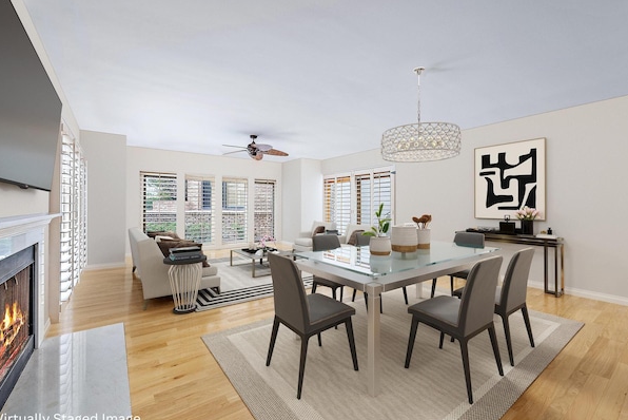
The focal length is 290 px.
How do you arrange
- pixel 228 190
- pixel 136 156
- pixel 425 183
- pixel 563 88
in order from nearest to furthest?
pixel 563 88 → pixel 425 183 → pixel 136 156 → pixel 228 190

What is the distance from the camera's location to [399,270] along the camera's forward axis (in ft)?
6.41

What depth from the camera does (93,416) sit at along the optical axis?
5.33 feet

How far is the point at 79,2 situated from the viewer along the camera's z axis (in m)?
1.83

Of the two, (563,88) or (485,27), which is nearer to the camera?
(485,27)

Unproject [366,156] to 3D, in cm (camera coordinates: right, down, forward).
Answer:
(123, -126, 672)

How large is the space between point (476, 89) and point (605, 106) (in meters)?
1.75

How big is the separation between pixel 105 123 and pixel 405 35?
15.4 feet

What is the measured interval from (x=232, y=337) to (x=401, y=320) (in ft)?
5.54

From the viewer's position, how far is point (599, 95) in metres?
3.24

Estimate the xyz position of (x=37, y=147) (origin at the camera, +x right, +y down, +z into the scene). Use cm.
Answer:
(-177, -40, 183)

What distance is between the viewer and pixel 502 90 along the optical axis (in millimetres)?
3120

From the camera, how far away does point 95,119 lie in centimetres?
435

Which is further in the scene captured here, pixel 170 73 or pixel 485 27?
pixel 170 73

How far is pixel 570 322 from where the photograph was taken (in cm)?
287

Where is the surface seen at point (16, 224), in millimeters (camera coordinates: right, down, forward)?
(-1477, 69, 1422)

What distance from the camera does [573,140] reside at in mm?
3642

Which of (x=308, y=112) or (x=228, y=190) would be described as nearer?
(x=308, y=112)

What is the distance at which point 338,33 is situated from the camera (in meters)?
2.14

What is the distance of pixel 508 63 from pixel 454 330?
2351 millimetres

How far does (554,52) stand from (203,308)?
4123 mm

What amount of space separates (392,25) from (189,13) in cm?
141

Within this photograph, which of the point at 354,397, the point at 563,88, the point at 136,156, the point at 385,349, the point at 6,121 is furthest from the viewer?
the point at 136,156
